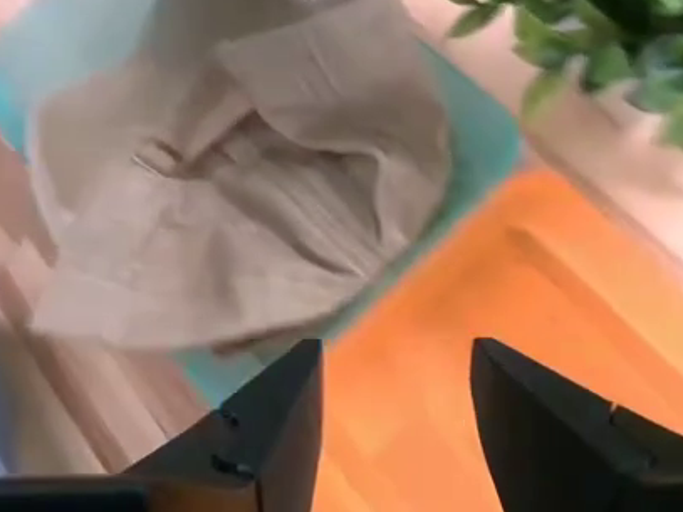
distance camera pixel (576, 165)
Approximately 11.1in.
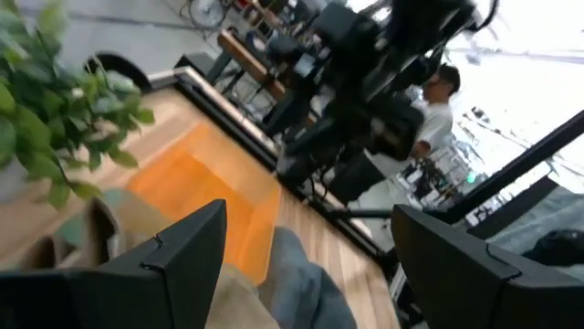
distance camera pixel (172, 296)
Approximately 2.5in.
